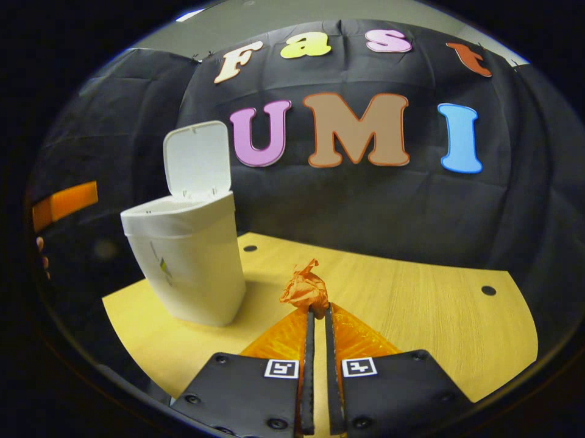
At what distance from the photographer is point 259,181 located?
83.7 cm

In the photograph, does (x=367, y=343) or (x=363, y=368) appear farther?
(x=367, y=343)

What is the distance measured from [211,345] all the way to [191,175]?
1.385 feet

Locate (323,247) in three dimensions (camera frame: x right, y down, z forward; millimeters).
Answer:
(124, 125, 781)

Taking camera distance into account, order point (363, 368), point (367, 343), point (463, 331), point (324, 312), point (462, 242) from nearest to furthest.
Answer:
point (363, 368)
point (367, 343)
point (324, 312)
point (463, 331)
point (462, 242)

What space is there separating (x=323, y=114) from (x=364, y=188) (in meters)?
0.345

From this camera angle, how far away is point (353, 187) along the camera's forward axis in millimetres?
670

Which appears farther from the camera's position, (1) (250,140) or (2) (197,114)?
(2) (197,114)

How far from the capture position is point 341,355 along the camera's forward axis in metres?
0.070

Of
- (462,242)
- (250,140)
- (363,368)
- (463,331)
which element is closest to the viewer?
(363,368)

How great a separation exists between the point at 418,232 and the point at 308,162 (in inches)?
19.12

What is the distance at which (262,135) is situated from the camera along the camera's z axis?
30.48 inches

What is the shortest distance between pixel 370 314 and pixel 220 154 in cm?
51.0

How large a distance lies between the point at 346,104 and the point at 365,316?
74.3 cm

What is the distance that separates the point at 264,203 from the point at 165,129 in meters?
0.939

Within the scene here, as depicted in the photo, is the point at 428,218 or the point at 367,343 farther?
the point at 428,218

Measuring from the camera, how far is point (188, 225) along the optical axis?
262 millimetres

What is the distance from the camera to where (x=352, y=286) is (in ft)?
1.504

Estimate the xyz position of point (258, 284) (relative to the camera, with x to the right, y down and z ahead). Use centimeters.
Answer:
(-9.3, 19.1, 49.5)

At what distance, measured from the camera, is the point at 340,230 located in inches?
28.87

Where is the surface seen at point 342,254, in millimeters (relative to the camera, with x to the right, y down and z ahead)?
(166, 133, 647)

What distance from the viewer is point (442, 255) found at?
1.843 feet

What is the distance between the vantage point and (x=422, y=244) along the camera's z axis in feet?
1.954
